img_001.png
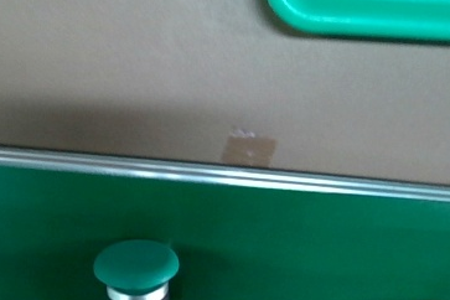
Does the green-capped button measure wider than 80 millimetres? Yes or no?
no
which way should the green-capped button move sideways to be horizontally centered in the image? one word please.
right
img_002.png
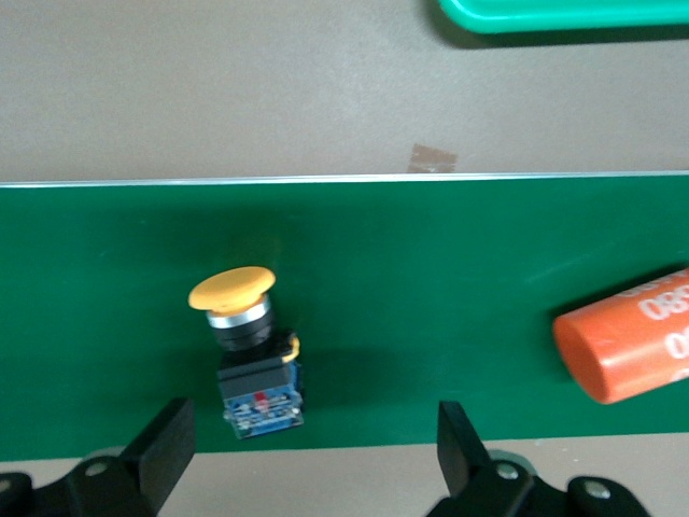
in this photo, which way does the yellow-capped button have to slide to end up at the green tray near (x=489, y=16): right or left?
right
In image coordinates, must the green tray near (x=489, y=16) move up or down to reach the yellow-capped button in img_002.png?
down
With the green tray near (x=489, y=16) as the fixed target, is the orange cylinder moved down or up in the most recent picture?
up
